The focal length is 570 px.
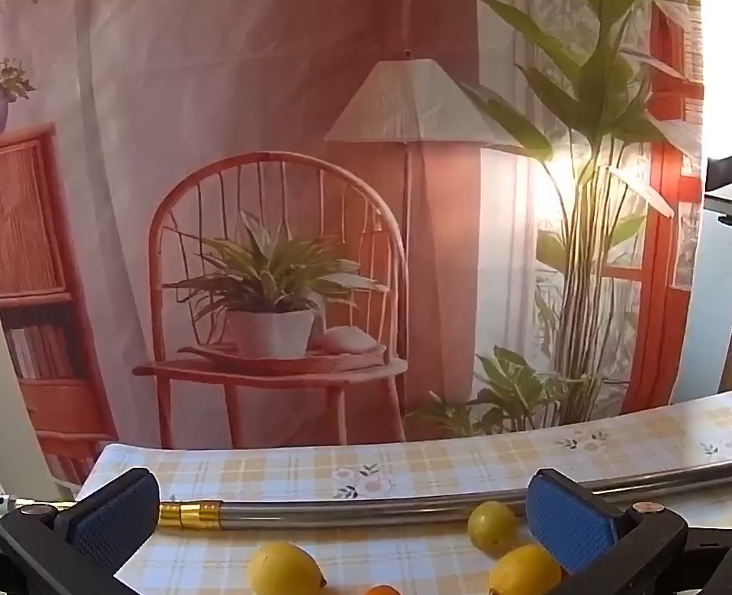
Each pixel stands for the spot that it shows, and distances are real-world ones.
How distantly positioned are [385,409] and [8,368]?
849mm

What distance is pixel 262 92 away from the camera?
791 mm

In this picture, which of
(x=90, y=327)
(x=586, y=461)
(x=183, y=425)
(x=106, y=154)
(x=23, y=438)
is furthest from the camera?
(x=23, y=438)

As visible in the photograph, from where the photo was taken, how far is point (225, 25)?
756 millimetres

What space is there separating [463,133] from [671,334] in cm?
50.1

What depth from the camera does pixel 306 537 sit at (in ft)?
1.706

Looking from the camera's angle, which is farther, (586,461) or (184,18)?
(184,18)

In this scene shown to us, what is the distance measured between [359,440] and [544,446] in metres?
0.414

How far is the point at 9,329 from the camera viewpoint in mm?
917

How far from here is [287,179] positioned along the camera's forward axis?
2.746 feet

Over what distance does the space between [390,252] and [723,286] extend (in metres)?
0.853

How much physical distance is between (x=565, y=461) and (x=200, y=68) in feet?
2.378

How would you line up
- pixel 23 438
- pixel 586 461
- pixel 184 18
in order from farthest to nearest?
pixel 23 438 → pixel 184 18 → pixel 586 461

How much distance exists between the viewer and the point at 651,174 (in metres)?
0.822

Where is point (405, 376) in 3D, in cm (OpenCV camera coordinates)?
(6.6, 13.2, 95.7)

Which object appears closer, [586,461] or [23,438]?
[586,461]

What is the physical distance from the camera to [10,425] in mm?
1140

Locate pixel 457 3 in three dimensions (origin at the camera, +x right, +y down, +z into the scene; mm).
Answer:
(133, -424, 744)

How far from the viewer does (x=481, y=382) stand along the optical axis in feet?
3.147

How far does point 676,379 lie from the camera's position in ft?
3.064

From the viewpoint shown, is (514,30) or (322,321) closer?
(514,30)

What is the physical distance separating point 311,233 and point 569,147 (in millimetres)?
416

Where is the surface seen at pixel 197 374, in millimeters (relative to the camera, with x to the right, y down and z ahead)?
(-290, 131, 955)
